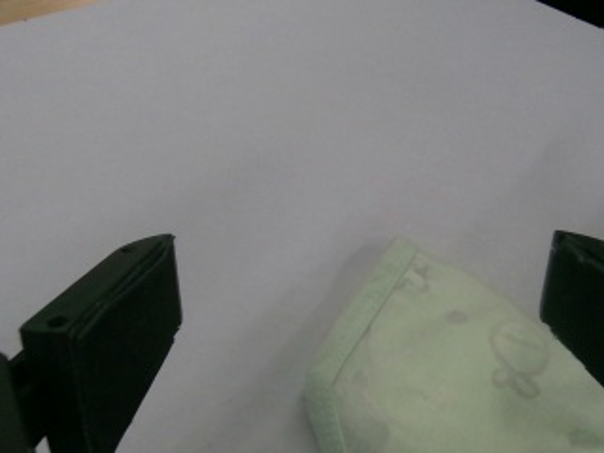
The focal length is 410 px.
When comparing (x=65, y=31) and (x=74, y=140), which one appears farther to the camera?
(x=65, y=31)

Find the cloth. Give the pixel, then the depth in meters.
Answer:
[453, 369], 0.165 meters

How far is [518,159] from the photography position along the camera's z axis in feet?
0.820

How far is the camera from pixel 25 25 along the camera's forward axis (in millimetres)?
293

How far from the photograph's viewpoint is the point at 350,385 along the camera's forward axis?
0.158m

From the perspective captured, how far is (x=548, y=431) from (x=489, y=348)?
0.036m

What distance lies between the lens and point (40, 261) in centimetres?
18.0

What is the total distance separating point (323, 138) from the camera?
0.246 m

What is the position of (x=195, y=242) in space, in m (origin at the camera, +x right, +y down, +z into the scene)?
(-0.050, 0.008, 0.193)

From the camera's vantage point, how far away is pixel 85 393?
0.062 meters

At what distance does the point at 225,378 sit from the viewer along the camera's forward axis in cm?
15.7

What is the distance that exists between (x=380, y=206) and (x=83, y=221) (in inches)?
5.73

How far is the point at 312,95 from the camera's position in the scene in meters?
0.272

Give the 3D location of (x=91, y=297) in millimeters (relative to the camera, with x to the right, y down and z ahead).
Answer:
(-34, 12, 68)

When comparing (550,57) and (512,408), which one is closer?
(512,408)

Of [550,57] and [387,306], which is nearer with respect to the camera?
[387,306]

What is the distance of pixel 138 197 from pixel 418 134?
16.8 centimetres

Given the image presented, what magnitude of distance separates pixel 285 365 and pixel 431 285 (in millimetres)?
77
